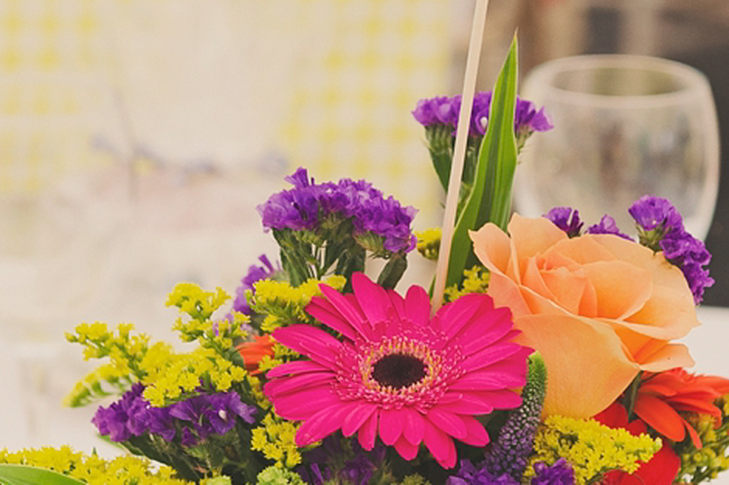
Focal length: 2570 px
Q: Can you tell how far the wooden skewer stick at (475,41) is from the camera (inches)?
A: approx. 31.6 in
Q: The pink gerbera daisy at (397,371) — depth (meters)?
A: approx. 0.769 m
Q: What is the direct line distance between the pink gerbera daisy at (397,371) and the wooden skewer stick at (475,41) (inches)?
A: approx. 4.3 in
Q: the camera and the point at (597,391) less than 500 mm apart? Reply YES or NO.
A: NO
